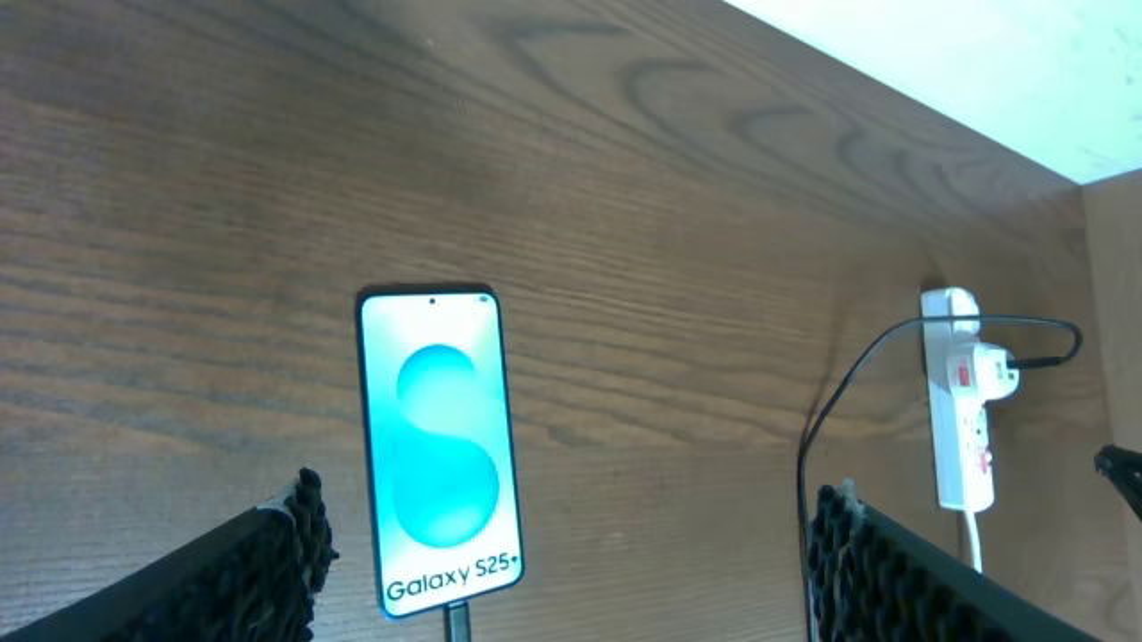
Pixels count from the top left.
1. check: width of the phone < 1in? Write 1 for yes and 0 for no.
0
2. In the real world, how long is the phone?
close to 6.3in
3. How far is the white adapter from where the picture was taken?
Its depth is about 19.7in.
